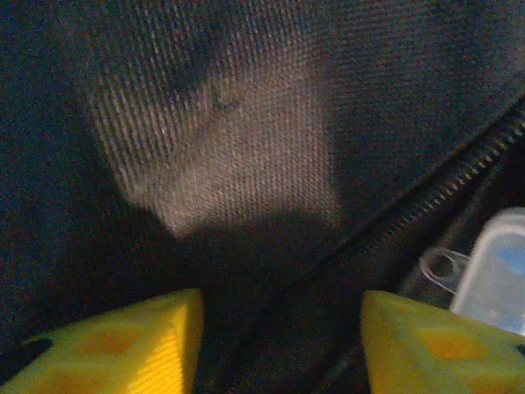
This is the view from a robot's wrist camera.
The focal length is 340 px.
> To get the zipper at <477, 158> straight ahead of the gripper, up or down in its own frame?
up
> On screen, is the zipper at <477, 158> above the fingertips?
yes
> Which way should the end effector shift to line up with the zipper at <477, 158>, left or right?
right
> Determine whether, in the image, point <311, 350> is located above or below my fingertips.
below
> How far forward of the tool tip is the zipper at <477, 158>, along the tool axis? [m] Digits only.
0.014
